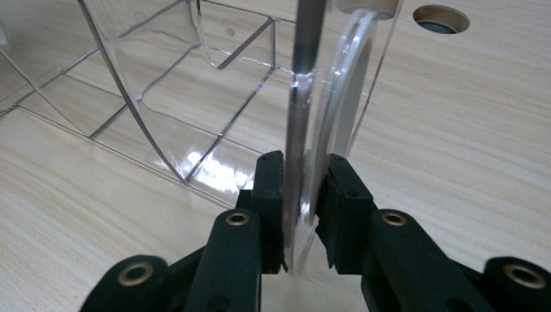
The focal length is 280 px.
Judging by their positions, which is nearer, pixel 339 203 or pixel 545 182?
pixel 339 203

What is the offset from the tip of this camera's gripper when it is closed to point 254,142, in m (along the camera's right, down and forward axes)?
(-0.023, -0.015, 0.076)

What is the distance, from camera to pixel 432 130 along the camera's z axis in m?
0.189

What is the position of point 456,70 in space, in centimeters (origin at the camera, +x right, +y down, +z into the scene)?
(14.4, -6.7, 22.2)

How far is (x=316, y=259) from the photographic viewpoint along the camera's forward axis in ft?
0.473

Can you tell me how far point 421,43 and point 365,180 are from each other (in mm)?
153

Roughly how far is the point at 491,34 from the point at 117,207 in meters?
0.326

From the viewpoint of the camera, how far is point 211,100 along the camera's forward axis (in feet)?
0.694

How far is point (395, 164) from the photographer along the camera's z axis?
17.5cm

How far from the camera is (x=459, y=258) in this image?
14.2 cm

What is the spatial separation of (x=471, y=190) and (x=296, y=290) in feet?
0.381

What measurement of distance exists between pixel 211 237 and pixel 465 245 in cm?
14.3

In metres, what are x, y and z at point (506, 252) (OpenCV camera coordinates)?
(0.118, 0.050, 0.143)

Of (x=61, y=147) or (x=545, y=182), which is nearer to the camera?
(x=545, y=182)

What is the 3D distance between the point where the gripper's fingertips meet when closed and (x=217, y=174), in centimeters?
7.7

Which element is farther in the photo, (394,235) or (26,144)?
(26,144)

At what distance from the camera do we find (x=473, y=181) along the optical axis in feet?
0.546

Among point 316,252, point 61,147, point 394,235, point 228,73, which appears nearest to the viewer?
point 394,235

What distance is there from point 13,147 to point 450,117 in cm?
30.1

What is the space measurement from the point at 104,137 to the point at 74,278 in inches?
3.66

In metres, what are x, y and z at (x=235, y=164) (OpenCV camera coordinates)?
(-0.025, 0.006, 0.179)

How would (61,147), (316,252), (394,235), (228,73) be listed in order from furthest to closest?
1. (228,73)
2. (61,147)
3. (316,252)
4. (394,235)

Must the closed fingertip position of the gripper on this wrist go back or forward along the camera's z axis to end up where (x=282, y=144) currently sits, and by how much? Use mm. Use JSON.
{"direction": "forward", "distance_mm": 74}

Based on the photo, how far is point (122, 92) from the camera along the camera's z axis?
8.62 inches

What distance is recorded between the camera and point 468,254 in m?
0.143

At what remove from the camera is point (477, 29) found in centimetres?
25.3

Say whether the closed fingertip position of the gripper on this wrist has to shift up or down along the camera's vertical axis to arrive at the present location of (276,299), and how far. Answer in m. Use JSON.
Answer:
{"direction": "down", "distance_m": 0.062}
